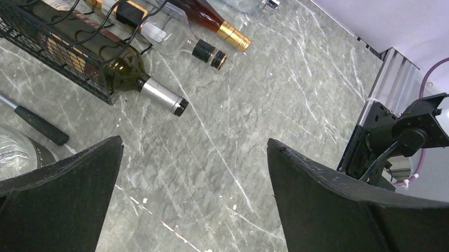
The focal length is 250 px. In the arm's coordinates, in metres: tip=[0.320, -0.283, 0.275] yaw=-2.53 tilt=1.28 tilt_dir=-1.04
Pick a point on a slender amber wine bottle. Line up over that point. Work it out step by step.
Slender amber wine bottle: at (125, 74)
Spot straight below the gripper: (154, 186)
Offset right in the picture ~ -0.060 m
Offset up in the picture ~ 0.143 m
Picture right, in the arm's axes = (cos(yaw), sin(yaw)) = (cos(-2.53), sin(-2.53)) = (-0.819, -0.574)
Picture up, in the arm's axes = (-sin(yaw), cos(yaw)) = (0.574, -0.819)
Move = offset right * picture right + offset up * picture up = -0.060 * (-0.819, -0.574) + 0.143 * (0.574, -0.819) = (0.131, -0.083) m
New position = tip + move = (0.320, -0.283) + (0.131, -0.083) = (0.451, -0.366) m
Length of the move = sqrt(0.131**2 + (-0.083)**2) = 0.155 m
Lined up already (within 0.02 m)? 0.155 >= 0.02, so no
